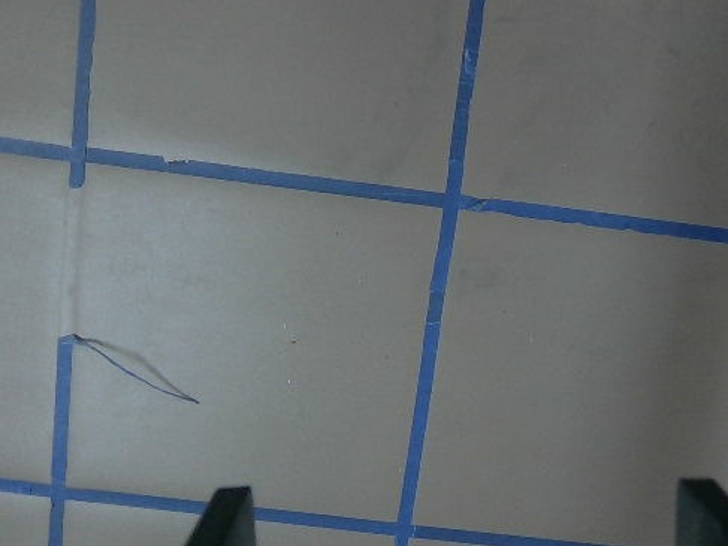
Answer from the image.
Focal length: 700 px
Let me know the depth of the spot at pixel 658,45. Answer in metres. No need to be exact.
roughly 0.43 metres
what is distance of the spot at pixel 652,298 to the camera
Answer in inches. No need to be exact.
roughly 18 inches
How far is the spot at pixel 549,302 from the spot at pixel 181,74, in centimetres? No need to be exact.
roughly 29 centimetres
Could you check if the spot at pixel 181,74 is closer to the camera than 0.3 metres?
no
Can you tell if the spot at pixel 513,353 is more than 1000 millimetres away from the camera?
no
